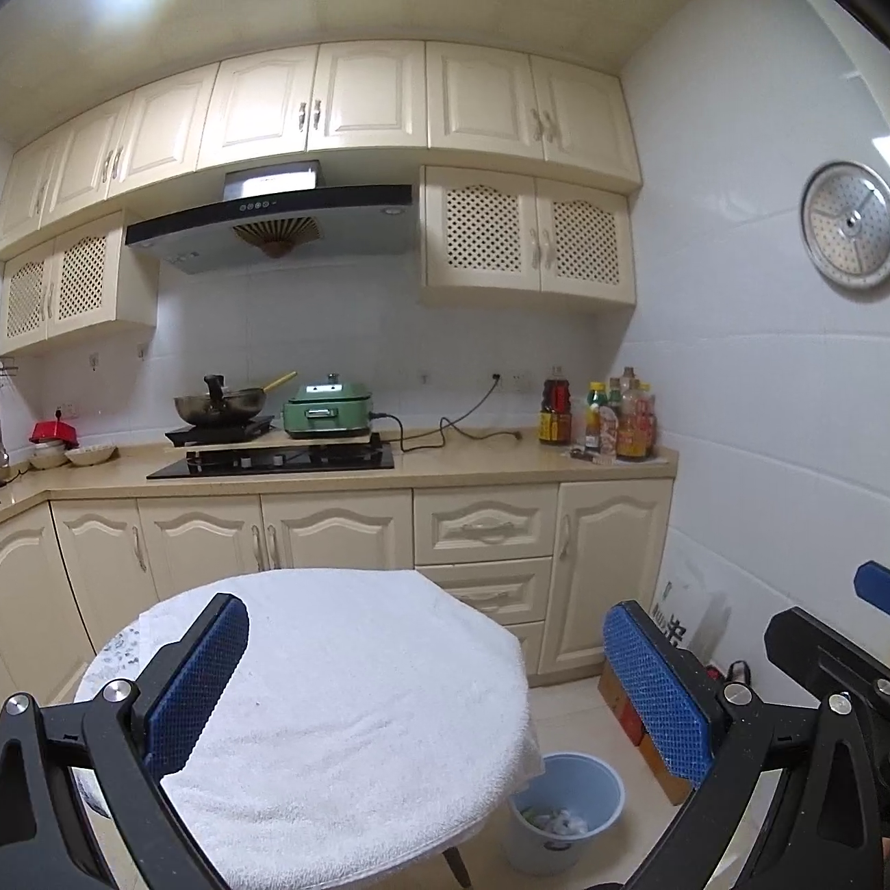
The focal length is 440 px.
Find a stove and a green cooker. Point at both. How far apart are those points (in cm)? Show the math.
Stove: at (344, 455), depth ~ 132.3 cm
Green cooker: at (333, 406), depth ~ 130.2 cm
Difference across the image ~ 15.5 cm
Depth difference = 132.3 - 130.2 = 2.1 cm
Distance = sqrt(difference across the image**2 + depth difference**2) = sqrt(15.5**2 + 2.1**2) = 15.6 cm
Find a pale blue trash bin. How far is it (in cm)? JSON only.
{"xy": [580, 783], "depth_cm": 84.7}
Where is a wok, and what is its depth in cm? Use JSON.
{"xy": [226, 406], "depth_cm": 126.4}
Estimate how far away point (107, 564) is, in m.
1.21
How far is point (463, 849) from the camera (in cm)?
72.2
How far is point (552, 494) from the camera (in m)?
1.29
